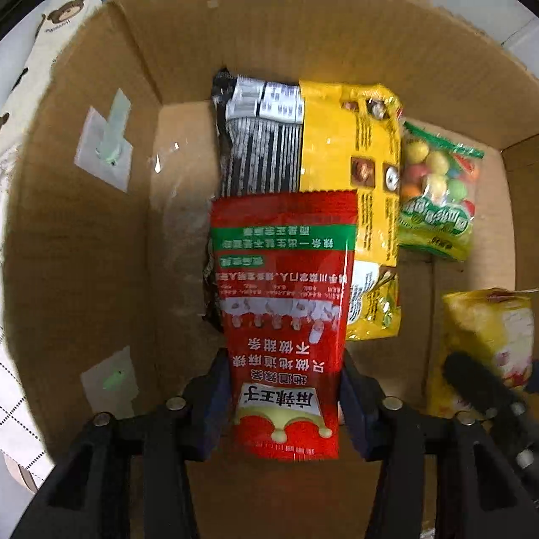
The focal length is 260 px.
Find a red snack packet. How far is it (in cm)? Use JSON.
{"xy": [283, 296], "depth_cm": 9.5}
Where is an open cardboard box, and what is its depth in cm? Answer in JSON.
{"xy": [79, 253], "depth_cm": 8.4}
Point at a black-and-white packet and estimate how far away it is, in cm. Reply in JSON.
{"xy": [256, 156], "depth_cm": 12.0}
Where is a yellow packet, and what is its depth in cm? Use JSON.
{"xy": [345, 138], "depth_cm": 11.9}
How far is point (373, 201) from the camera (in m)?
0.12
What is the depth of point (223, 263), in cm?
9.7
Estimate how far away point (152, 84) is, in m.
0.12
